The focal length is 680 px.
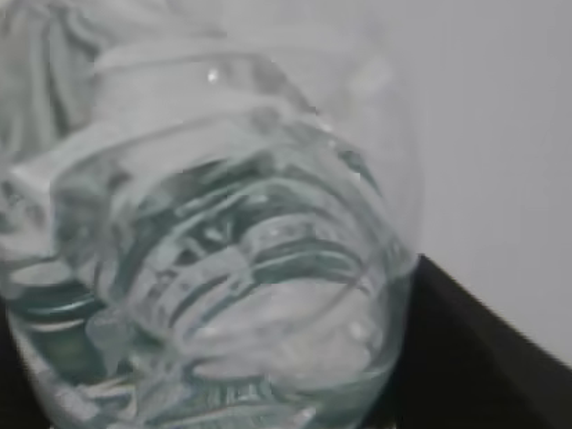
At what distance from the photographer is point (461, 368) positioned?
89mm

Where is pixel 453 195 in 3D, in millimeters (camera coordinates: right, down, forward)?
(88, -10, 370)

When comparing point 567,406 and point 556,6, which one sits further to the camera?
point 556,6

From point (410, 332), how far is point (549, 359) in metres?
0.023

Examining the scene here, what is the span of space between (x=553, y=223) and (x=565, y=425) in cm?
28.6

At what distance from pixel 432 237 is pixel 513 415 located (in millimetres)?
308

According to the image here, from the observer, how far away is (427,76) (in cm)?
37.0

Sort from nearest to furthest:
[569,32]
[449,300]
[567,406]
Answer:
[567,406] < [449,300] < [569,32]

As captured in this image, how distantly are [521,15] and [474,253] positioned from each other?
0.122m

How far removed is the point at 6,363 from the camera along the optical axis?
89mm

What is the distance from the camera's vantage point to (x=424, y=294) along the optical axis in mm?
103

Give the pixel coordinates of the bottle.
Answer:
[201, 216]

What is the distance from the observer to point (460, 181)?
36.6 cm

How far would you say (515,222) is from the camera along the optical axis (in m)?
0.352

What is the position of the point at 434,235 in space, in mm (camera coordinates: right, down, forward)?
(79, 11, 378)

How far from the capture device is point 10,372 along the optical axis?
91 mm

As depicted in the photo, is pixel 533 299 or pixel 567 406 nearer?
pixel 567 406

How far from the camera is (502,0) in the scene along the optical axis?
13.53 inches
